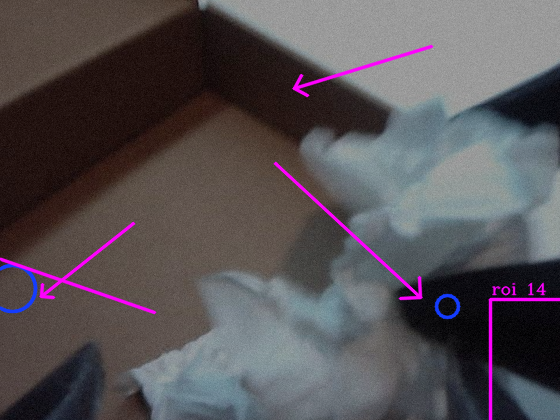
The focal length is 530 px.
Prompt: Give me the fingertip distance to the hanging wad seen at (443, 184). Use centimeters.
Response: 5.2

